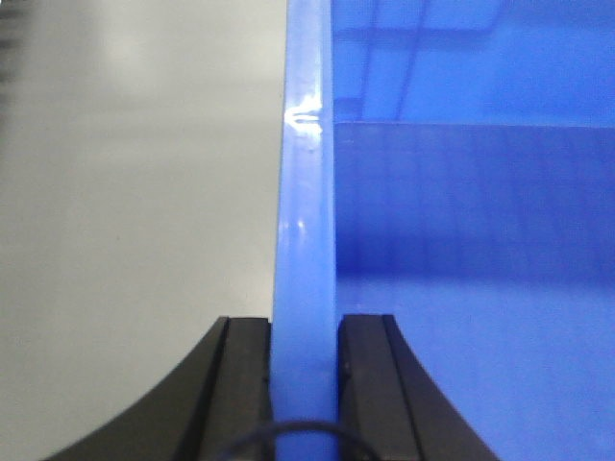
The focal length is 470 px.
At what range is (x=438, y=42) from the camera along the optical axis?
28.1 centimetres

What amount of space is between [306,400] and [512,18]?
285 mm

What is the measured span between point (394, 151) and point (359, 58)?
6.5 cm

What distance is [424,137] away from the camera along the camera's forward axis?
320mm

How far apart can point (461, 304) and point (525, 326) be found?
0.03 metres

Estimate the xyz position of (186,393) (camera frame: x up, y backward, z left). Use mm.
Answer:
(-31, -79, 18)

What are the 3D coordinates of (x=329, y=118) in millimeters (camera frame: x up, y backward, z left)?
(23, -122, -8)

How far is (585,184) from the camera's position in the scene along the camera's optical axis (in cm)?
31.3

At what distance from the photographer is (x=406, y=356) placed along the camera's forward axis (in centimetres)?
9.5

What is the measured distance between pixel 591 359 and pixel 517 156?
0.13 m

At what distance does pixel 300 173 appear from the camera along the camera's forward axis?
10.8 cm

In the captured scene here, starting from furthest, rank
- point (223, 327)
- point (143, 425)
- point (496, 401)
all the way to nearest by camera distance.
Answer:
point (496, 401), point (223, 327), point (143, 425)

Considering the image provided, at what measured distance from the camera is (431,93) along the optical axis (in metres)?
0.30

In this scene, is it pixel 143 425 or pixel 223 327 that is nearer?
pixel 143 425

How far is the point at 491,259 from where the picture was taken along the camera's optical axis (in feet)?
0.93

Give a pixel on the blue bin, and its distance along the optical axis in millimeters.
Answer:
[306, 192], 105 millimeters

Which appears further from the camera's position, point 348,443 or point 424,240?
point 424,240

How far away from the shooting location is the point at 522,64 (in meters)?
0.31
